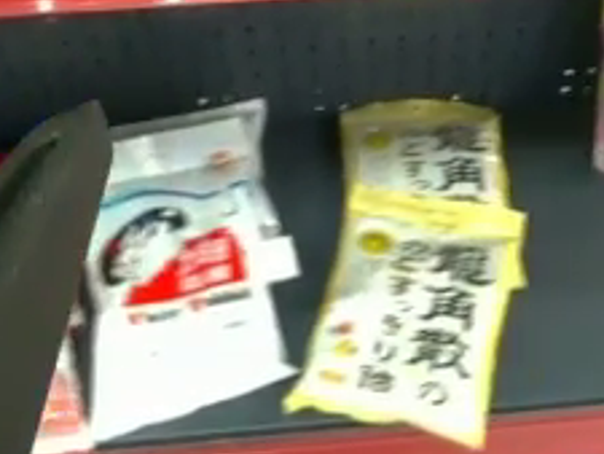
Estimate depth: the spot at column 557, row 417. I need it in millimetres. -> about 605 mm
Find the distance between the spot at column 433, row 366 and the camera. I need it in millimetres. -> about 598 mm
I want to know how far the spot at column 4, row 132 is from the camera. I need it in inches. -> about 30.6 in
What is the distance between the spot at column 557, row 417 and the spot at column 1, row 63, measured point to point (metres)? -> about 0.503 m
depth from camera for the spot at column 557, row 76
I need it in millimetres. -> about 742 mm
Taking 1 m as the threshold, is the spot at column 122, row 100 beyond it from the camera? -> no
